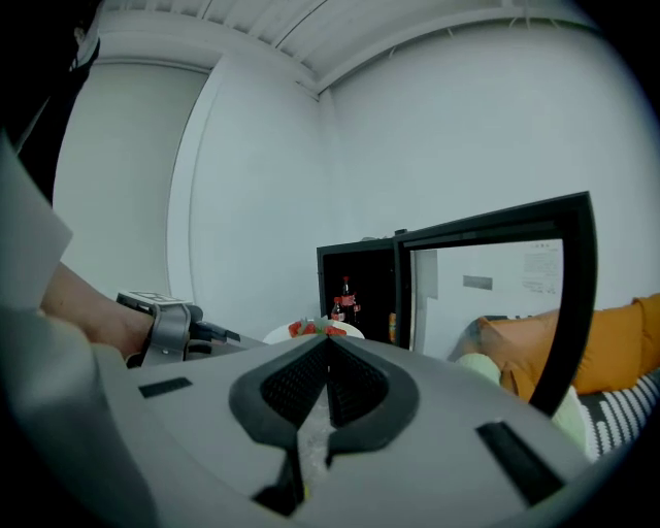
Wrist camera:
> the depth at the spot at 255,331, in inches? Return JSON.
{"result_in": 27.3}
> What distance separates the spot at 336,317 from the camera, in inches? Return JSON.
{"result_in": 22.3}
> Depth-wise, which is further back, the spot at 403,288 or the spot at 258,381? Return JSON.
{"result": "spot at 403,288"}
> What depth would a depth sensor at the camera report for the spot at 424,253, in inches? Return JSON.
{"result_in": 12.4}
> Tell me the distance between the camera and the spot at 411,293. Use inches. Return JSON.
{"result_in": 13.5}
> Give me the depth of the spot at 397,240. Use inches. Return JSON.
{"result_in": 13.9}
